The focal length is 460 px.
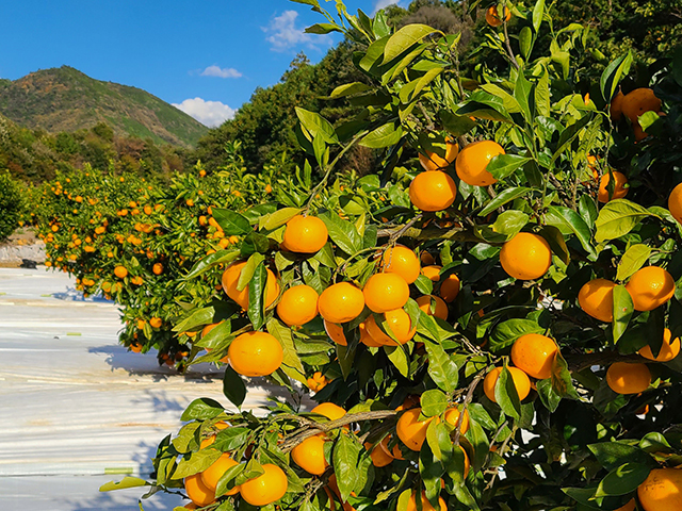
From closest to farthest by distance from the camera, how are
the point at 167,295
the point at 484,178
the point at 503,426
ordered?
the point at 484,178 < the point at 503,426 < the point at 167,295

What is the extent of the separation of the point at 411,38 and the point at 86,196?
5.00 meters

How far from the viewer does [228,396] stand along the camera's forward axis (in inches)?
22.3

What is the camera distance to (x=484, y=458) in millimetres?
500

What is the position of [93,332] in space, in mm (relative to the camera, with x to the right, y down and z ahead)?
(-2393, 746, 4484)

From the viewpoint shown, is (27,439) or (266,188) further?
(266,188)

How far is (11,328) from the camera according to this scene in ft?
14.0

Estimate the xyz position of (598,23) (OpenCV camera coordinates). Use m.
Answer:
(4.22, -3.80, 7.62)

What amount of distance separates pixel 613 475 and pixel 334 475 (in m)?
0.32

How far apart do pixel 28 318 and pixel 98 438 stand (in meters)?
2.96

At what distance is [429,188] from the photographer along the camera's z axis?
20.3 inches

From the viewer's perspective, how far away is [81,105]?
156 feet

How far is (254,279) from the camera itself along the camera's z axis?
1.42 feet

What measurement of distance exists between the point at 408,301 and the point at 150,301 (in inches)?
106

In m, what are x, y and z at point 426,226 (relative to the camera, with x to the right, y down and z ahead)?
(0.11, -0.04, 0.62)

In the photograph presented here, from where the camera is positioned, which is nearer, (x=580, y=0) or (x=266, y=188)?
(x=266, y=188)

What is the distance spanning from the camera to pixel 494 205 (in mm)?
447

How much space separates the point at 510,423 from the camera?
64 cm

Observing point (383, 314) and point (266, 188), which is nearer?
point (383, 314)

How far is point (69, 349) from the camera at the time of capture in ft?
12.5

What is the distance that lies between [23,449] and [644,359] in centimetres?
267

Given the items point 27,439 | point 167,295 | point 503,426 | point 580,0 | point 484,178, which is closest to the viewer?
point 484,178

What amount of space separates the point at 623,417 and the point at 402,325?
497 millimetres
